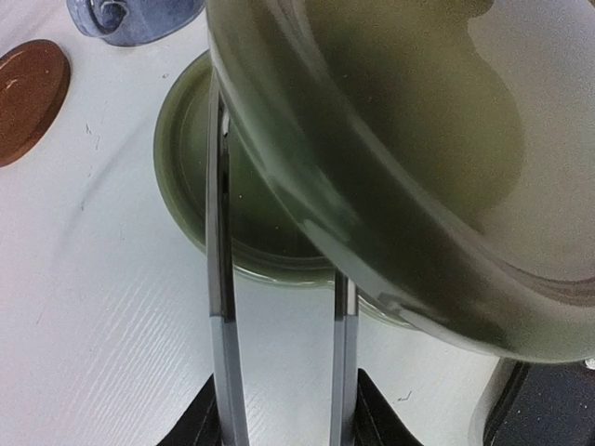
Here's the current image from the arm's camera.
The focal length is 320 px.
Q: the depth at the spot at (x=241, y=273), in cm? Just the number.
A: 15.8
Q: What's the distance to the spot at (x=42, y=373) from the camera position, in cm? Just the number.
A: 14.3
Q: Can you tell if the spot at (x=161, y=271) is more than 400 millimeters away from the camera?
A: No
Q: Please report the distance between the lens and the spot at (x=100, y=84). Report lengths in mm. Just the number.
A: 181
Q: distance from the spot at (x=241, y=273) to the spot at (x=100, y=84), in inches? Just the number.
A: 6.5
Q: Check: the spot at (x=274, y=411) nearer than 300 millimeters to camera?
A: Yes
